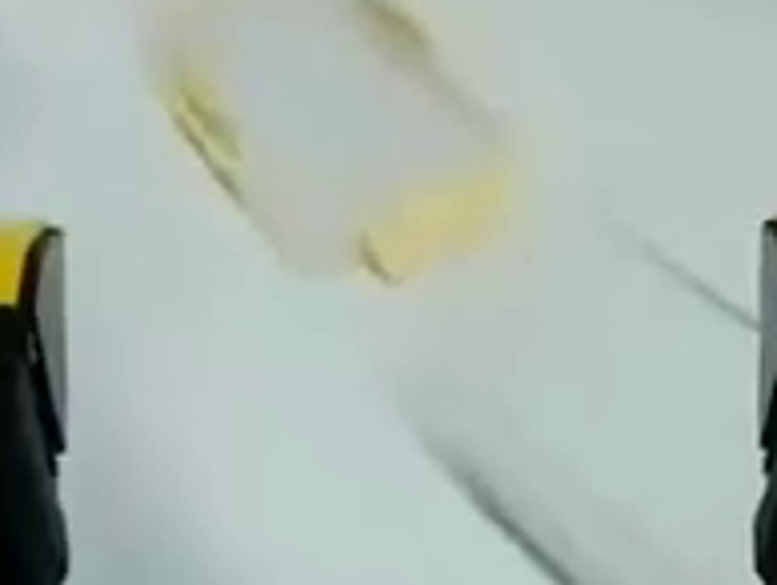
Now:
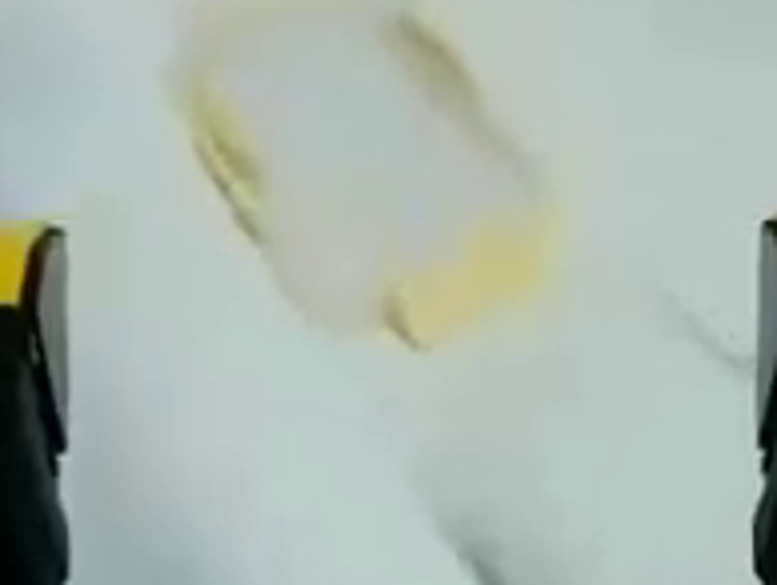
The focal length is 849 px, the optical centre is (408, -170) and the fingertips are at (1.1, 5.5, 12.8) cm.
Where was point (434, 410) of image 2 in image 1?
[412, 340]
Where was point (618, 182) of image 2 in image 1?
[578, 131]
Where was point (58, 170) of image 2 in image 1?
[37, 143]
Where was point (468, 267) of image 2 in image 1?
[436, 210]
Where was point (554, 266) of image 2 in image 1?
[520, 207]
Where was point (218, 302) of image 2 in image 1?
[200, 251]
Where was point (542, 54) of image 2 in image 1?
[498, 21]
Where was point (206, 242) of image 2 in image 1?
[185, 198]
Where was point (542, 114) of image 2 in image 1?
[504, 77]
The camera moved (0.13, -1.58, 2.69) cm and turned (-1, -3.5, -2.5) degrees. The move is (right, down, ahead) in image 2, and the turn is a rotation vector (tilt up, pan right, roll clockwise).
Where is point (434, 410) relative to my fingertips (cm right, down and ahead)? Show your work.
In image 1: (412, 340)
Lens distortion: too large to triangulate
Estimated depth: about 22.2 cm
Right of the camera: about 0.8 cm
Down from the camera: about 18.3 cm
Offset = (right, down, depth) - fingertips = (0.8, 18.3, 22.2) - (1.1, 5.5, 12.8) = (-0.3, 12.8, 9.4) cm
Between the fingers? no
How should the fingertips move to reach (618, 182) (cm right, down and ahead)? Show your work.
In image 1: (578, 131)
Lens distortion: too large to triangulate
Estimated depth: about 30.6 cm
Right of the camera: about 8.3 cm
Down from the camera: about 13.8 cm
Offset = (right, down, depth) - fingertips = (8.3, 13.8, 30.6) - (1.1, 5.5, 12.8) = (7.2, 8.3, 17.8) cm
Between the fingers? no
